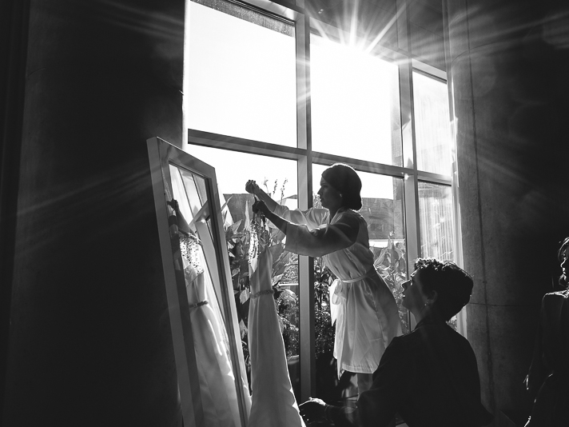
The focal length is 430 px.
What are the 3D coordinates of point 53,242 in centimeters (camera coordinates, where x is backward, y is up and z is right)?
(-166, -11, -90)

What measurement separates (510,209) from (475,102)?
971 millimetres

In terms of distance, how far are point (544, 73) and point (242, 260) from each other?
2.88 m

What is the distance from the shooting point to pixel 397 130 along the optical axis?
4.62 metres

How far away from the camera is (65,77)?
172 cm

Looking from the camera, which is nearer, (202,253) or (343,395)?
(202,253)

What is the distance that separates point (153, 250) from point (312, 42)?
278 centimetres

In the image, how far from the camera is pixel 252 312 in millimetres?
1958

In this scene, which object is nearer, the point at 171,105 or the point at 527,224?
the point at 171,105

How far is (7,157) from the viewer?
195 cm

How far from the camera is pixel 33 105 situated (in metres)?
1.75

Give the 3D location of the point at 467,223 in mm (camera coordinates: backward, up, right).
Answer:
(-3763, -89, 1617)

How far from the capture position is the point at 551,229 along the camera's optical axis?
3371 millimetres

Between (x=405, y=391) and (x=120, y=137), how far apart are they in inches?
56.3

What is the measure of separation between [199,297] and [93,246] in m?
0.46

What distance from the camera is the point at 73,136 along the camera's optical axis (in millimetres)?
1695

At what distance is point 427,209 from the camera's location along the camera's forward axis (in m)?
4.80

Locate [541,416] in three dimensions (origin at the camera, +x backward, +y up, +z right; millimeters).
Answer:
(-2055, -981, 1244)

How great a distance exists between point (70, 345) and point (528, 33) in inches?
154

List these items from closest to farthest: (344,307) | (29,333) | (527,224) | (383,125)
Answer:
(29,333)
(344,307)
(527,224)
(383,125)

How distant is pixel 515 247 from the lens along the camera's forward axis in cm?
344

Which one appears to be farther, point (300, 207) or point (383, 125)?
point (383, 125)

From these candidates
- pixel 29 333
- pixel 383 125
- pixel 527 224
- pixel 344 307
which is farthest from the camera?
pixel 383 125
